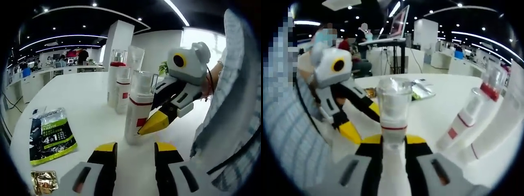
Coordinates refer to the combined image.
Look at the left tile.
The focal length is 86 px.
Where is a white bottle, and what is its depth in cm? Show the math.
Location: (137, 112)
Opposite edges: (127, 106), (150, 110)
Size in pixels = √((150 - 127)² + (110 - 106)²) = 23 px
Actual size ≈ 3.1 cm
Depth = focal length × actual size / size in pixels = 86 × 3.1 / 23 = 11.6 cm
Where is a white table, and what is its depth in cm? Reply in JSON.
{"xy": [86, 102], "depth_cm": 24.7}
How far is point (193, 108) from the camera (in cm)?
35.7
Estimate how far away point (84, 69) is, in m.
2.286
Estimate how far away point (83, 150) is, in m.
0.107
